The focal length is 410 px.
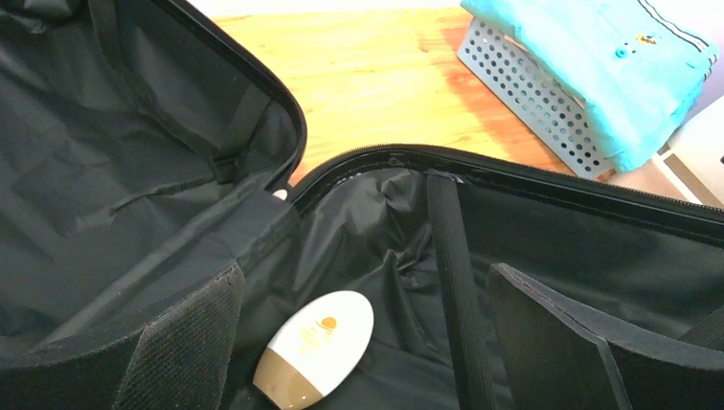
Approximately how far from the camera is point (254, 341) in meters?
0.290

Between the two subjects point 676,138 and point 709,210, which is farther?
point 676,138

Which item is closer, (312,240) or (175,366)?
(175,366)

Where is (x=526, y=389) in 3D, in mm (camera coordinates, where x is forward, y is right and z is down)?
(110, 45, 50)

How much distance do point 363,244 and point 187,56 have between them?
0.246 metres

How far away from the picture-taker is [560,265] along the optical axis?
0.303 metres

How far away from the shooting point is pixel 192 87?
1.332 ft

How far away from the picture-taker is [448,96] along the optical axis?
580 millimetres

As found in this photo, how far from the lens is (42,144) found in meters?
0.355

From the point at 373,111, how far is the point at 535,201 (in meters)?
0.292

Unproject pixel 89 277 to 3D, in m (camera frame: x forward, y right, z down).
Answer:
(0.325, -0.215, 0.057)

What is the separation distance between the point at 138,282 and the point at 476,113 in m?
0.472

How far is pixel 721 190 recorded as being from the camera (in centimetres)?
49.9

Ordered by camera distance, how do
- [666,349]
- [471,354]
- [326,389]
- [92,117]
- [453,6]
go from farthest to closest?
[453,6], [92,117], [326,389], [471,354], [666,349]

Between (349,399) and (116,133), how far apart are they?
0.328 meters

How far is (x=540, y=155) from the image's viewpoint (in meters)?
0.572

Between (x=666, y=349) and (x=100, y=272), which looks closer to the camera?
(x=666, y=349)

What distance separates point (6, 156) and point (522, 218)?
420 millimetres

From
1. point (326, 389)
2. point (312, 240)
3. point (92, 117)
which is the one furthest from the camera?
point (92, 117)

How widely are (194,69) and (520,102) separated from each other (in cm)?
42.2

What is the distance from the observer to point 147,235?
34.4 centimetres

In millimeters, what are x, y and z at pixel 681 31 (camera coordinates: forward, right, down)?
(570, 446, -243)

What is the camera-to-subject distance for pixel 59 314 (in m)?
0.303
